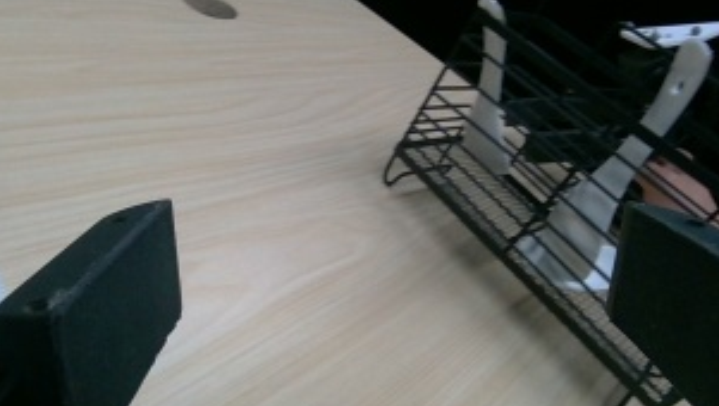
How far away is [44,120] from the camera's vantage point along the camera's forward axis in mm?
268

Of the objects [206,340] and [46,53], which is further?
[46,53]

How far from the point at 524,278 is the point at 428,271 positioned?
0.174 ft

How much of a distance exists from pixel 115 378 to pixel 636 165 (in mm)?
240

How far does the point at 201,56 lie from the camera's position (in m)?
0.388

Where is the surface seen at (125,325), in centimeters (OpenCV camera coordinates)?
(-3.4, 1.8, 7.5)

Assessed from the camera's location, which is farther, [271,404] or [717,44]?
[717,44]

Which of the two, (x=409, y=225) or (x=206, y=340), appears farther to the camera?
(x=409, y=225)

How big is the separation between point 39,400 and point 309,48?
0.452 m

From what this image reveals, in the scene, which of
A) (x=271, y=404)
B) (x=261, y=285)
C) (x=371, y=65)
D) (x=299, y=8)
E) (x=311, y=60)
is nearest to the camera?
(x=271, y=404)

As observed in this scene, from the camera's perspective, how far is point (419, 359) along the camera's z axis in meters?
0.250

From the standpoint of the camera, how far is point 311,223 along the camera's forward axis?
0.293m

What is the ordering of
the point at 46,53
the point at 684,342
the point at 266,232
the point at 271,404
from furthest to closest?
the point at 46,53 > the point at 266,232 > the point at 271,404 > the point at 684,342

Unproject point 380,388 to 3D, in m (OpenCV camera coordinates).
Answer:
(0.009, 0.081, 0.228)

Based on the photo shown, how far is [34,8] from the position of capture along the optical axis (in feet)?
1.130

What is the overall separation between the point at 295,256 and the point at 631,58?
0.318m

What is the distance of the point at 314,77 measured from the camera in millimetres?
437

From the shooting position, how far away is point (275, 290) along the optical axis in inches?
9.66

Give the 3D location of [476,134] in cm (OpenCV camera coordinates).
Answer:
(7.3, -4.3, 32.7)

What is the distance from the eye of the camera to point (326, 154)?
1.160ft

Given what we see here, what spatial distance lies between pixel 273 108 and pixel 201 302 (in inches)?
7.26

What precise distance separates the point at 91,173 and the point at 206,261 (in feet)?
0.248

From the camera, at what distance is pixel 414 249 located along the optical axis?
31.4cm
